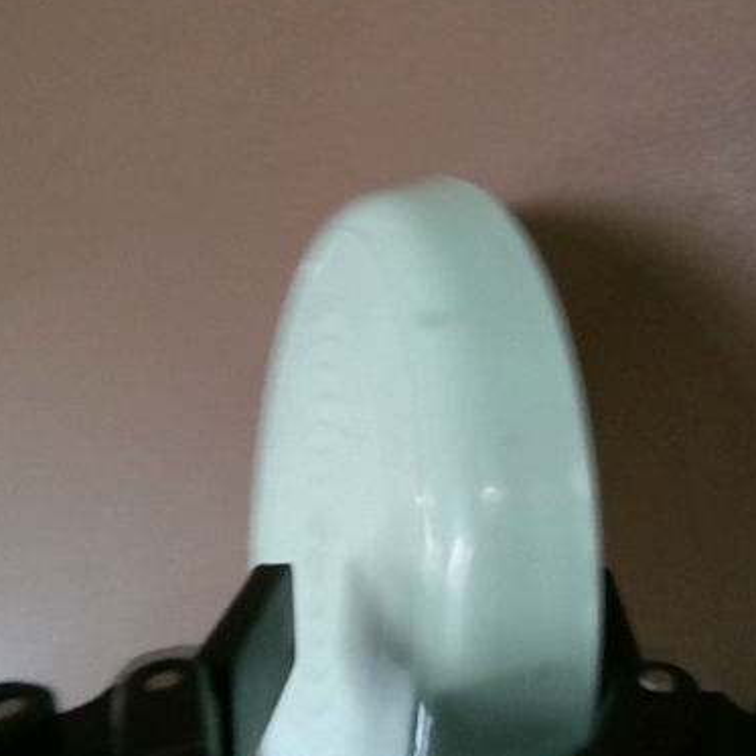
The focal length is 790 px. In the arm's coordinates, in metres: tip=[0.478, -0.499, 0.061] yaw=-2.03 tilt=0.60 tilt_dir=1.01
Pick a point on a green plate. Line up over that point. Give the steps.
Green plate: at (434, 422)
Going straight down, the gripper lands at: (431, 605)
Gap right in the picture ≈ 0.023 m
Gap up in the picture ≈ 0.045 m
Picture right, in the arm's axes = (cos(yaw), sin(yaw)) = (cos(-2.03), sin(-2.03)) = (-0.443, -0.896)
Picture up, in the arm's axes = (-sin(yaw), cos(yaw)) = (0.896, -0.443)
Move = gap right · picture right + gap up · picture up = 0.023 · (-0.443, -0.896) + 0.045 · (0.896, -0.443) = (0.030, -0.041) m
Goal = tip + move = (0.478, -0.499) + (0.030, -0.041) = (0.508, -0.540) m
Length of the move = √(0.030² + (-0.041)²) = 0.051 m
Lined up before the move (within 0.02 m)? 0.051 ≥ 0.02, so no
